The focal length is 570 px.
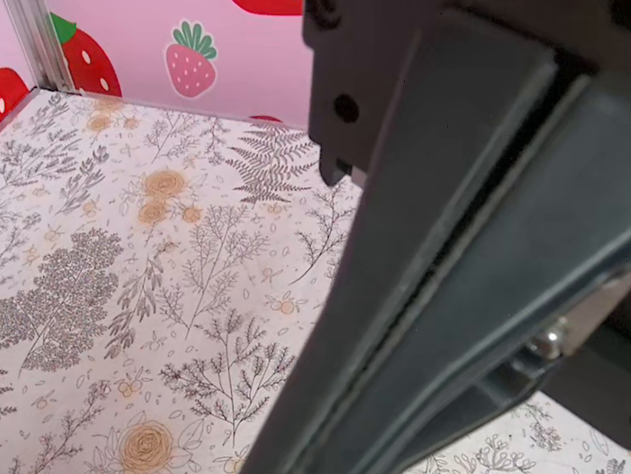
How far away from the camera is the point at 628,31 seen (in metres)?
0.090

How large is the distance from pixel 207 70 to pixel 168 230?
0.828ft

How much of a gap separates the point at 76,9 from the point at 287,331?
0.497 meters

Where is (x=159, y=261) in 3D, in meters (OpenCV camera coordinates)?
(-0.145, 0.024, 0.514)

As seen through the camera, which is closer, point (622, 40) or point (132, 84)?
point (622, 40)

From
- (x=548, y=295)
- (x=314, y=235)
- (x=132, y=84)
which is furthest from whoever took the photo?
(x=132, y=84)

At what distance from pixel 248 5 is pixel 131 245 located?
285 millimetres

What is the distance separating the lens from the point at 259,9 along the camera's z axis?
2.139ft

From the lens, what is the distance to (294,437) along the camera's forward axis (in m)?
0.072

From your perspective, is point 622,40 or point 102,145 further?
point 102,145

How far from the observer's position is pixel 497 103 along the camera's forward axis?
0.278 ft

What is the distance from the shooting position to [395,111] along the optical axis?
89 mm

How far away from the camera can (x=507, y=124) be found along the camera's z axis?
83mm

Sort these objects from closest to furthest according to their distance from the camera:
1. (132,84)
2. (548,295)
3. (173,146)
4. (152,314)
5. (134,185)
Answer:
(548,295) → (152,314) → (134,185) → (173,146) → (132,84)

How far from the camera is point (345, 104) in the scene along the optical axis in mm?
131

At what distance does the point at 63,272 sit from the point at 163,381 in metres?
0.156

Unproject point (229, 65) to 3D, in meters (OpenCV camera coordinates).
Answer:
(-0.107, -0.183, 0.707)

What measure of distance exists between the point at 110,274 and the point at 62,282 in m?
0.043

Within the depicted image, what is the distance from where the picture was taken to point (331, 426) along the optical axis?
0.072 meters

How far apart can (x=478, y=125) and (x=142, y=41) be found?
708 millimetres

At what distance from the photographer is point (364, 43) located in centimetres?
11.2

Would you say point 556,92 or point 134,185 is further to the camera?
point 134,185

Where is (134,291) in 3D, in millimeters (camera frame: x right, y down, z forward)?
(-162, 47, 490)
